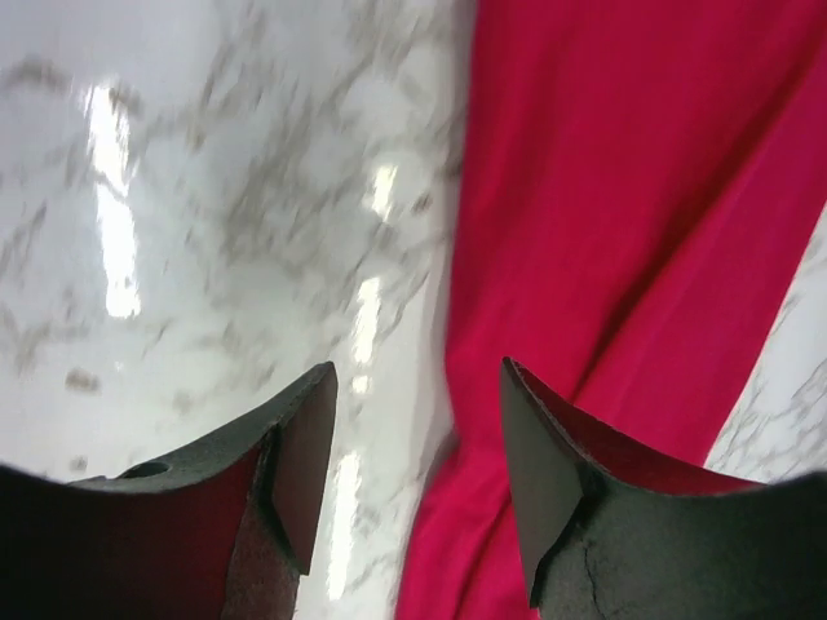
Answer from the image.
- Operator question: is the red cloth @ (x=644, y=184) on the right of the gripper?
- Yes
- What's the approach-axis offset to the red cloth from the fingertips (centimetres)? A rough figure will do.
- Something like 8 cm.
